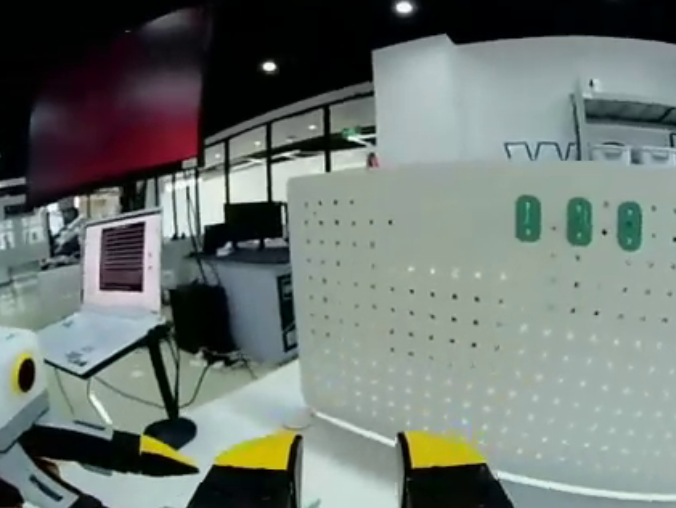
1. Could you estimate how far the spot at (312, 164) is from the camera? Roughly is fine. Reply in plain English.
In this image, the depth of the spot at (312, 164) is roughly 4.3 meters.
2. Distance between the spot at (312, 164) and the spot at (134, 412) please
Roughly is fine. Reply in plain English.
The distance of the spot at (312, 164) from the spot at (134, 412) is about 3.5 meters.
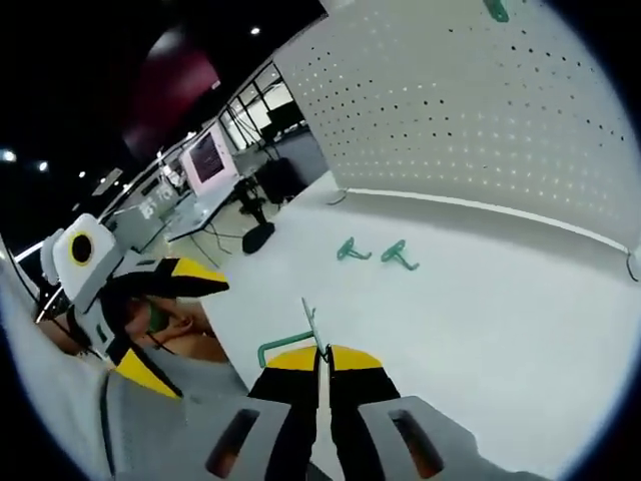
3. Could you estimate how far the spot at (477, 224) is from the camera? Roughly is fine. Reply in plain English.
In this image, the depth of the spot at (477, 224) is roughly 0.3 meters.
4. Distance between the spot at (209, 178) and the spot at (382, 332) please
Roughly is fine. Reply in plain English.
The distance of the spot at (209, 178) from the spot at (382, 332) is about 0.8 meters.
